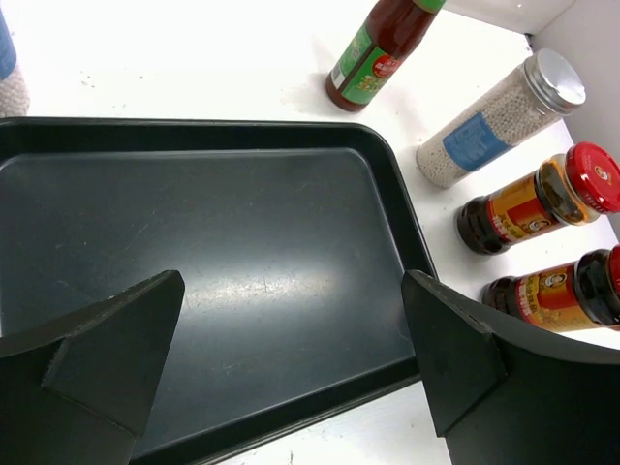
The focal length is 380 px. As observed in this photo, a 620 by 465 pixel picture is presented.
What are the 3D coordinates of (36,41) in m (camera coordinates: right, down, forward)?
(-0.208, -0.153, 0.291)

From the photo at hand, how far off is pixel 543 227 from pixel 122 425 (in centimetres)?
36.7

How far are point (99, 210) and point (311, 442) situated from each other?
0.227 metres

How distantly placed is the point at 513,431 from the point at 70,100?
33.8 centimetres

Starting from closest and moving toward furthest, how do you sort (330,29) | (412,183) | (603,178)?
(603,178) → (412,183) → (330,29)

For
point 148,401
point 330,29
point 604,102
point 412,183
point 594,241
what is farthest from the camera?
point 604,102

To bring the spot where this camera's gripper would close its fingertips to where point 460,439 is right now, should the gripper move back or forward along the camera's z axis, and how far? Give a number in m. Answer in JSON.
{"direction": "back", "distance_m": 0.054}

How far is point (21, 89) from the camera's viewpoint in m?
0.254

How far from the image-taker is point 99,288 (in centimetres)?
25.1

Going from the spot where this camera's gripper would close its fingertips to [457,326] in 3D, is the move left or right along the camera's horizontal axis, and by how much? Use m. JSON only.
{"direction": "right", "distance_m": 0.045}

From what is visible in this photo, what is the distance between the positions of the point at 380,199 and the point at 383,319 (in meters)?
0.120

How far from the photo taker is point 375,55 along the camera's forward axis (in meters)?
0.340

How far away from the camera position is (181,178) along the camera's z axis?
0.301 m

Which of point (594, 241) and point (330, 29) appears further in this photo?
point (594, 241)

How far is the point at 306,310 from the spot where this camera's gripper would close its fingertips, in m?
0.163

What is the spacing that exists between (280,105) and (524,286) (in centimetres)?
29.1

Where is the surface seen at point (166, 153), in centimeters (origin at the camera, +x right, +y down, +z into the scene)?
(-11.0, -6.8, 30.4)

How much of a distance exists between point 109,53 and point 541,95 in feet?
1.169

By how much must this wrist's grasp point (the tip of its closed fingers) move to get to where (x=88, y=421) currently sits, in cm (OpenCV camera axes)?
(-4.5, 2.6, -6.3)

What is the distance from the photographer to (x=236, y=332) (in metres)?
0.278

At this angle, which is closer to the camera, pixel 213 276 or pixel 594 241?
pixel 213 276

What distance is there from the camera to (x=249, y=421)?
10.21 inches

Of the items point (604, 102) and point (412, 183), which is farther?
point (604, 102)

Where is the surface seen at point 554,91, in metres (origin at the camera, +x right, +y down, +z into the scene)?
(0.199, -0.116, 0.295)

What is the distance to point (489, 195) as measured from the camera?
0.389m

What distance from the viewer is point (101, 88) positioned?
0.300 metres

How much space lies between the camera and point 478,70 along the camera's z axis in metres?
0.549
